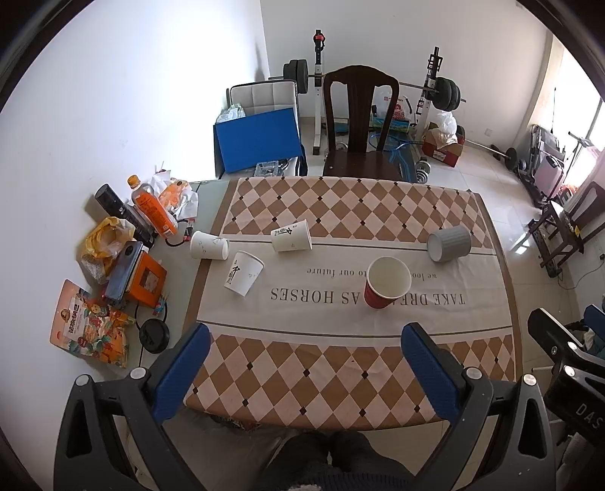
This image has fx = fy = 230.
Prompt: Which is more close to camera, the checkered cloth at (340, 212) or pixel (432, 117)? Don't guess: give 'null' if it isn't shown.
Response: The checkered cloth at (340, 212)

Prompt: Give a pixel on the table, and its distance along the optical axis in centimetres. Don't guess: give 'null' if it isn't shown.
Response: (378, 397), 40 cm

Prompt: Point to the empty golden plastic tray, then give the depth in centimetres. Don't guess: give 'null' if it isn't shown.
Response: null

